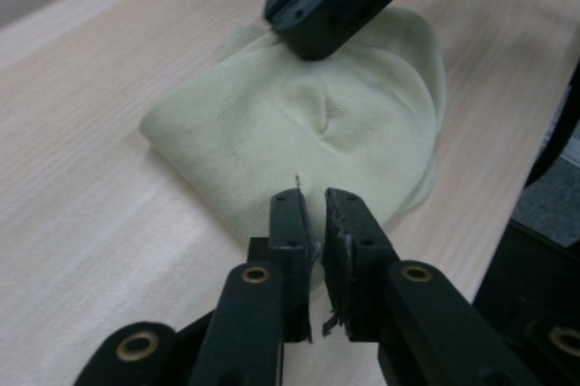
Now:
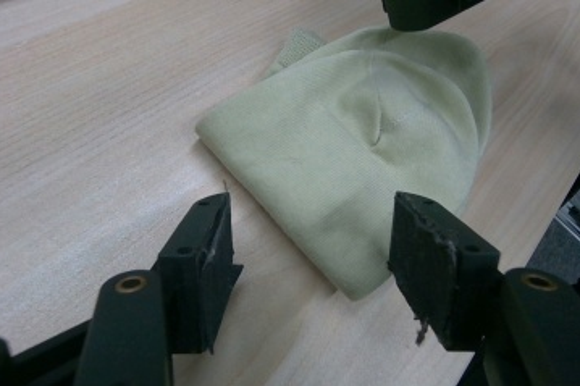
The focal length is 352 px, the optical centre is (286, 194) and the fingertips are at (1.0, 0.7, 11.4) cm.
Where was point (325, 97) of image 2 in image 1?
[268, 87]
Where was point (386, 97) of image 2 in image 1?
[330, 82]
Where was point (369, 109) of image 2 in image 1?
[313, 95]
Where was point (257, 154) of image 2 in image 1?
[198, 151]
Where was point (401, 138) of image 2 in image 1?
[348, 122]
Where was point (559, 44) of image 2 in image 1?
out of view
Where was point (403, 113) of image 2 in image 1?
[347, 97]
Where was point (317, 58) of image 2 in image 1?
[257, 49]
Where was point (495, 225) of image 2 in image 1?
[470, 178]
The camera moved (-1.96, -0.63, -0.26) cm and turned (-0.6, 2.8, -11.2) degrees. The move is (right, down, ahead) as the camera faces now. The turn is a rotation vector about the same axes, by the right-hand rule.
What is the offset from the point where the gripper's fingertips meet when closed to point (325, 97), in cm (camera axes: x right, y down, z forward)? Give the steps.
Match in image 1: (268, 87)
Lens distortion: small
With the camera's turn undone = (268, 87) rotated by (0.6, -2.8, 11.2) degrees = (272, 80)
Disparity in x = 272 − 325 = -53 px
Pixels from centre = 272 − 286 = -14 px
Depth = (focal length × move right − pixels from centre × move ahead) ÷ disparity = (352 × (-1.96) − (-14) × (-0.26)) ÷ (-53) = (-689.92 − 3.64) ÷ (-53) = -693.56 ÷ (-53) = 13.1 cm
Right of the camera = (x − centre x) × depth ÷ focal length = (325 − 286) × 13.1 ÷ 352 = 1.5 cm
Down from the camera = (y − centre y) × depth ÷ focal length = (97 − 194) × 13.1 ÷ 352 = -3.6 cm
Offset = (right, down, depth) − fingertips = (1.5, -3.6, 13.1) − (1.0, 0.7, 11.4) = (0.5, -4.3, 1.7) cm
Would the fingertips close on that exact spot? no
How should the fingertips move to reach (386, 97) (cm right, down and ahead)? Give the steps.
Match in image 1: (330, 82)
Lens distortion: small
With the camera's turn undone = (330, 82) rotated by (0.6, -2.8, 11.2) degrees = (334, 88)
Disparity in x = 334 − 386 = -52 px
Pixels from centre = 334 − 286 = 48 px
Depth = (focal length × move right − pixels from centre × move ahead) ÷ disparity = (352 × (-1.96) − 48 × (-0.26)) ÷ (-52) = (-689.92 − (-12.48)) ÷ (-52) = -677.44 ÷ (-52) = 13.0 cm
Right of the camera = (x − centre x) × depth ÷ focal length = (386 − 286) × 13.0 ÷ 352 = 3.7 cm
Down from the camera = (y − centre y) × depth ÷ focal length = (97 − 194) × 13.0 ÷ 352 = -3.6 cm
Offset = (right, down, depth) − fingertips = (3.7, -3.6, 13.0) − (1.0, 0.7, 11.4) = (2.7, -4.3, 1.6) cm
Would the fingertips close on that exact spot? no
